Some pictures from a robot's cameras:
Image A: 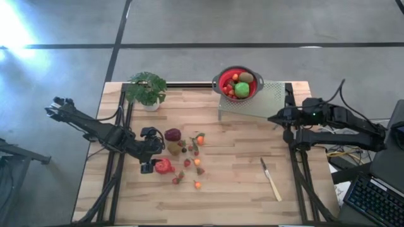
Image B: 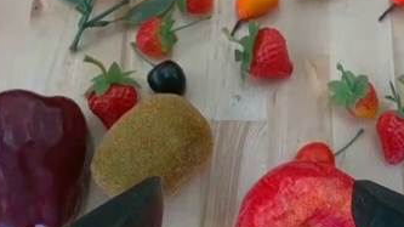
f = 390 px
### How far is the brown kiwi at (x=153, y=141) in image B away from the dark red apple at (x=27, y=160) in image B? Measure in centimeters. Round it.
Around 7 cm, point to point.

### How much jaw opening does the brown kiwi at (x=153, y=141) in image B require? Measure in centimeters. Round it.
7 cm wide.

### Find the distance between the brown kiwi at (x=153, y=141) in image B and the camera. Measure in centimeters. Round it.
I'd estimate 21 cm.

